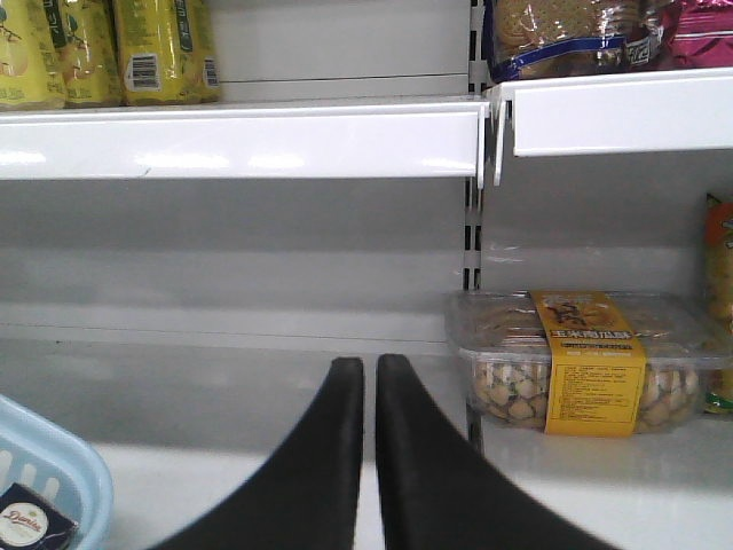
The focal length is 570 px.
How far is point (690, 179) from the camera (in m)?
0.568
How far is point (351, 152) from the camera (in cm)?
25.9
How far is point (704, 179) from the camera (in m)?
0.565
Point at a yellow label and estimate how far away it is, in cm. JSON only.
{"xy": [583, 361], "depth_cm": 46.7}
